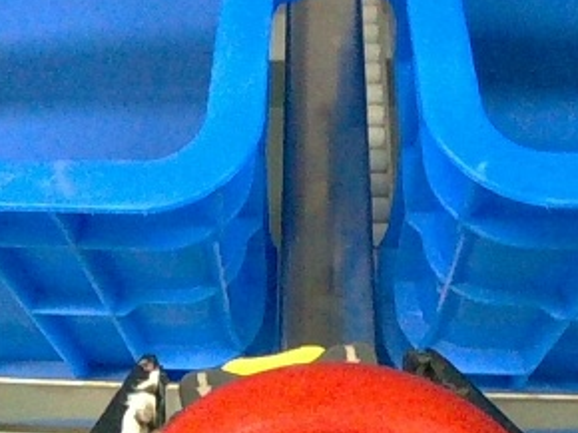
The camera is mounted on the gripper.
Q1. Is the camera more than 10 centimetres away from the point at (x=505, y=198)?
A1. yes

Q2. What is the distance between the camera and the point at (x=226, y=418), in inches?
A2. 2.5 inches

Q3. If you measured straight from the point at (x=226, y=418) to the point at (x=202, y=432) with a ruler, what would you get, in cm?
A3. 0.2 centimetres

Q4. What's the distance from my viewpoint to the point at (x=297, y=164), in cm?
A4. 36.7 centimetres

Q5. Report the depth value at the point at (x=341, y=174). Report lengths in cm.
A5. 36.3 centimetres

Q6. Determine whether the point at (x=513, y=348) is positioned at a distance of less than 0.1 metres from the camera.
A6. no

